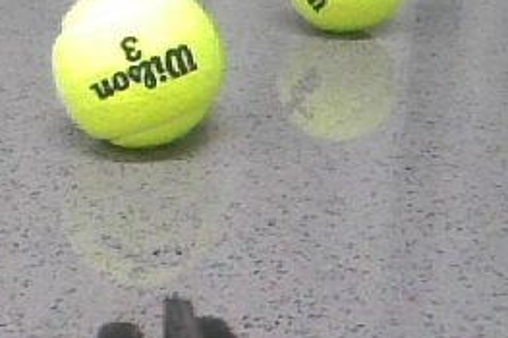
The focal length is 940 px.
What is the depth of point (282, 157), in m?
0.386
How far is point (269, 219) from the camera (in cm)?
33.8
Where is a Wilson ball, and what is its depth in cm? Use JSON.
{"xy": [138, 47], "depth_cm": 36.4}
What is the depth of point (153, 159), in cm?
38.7
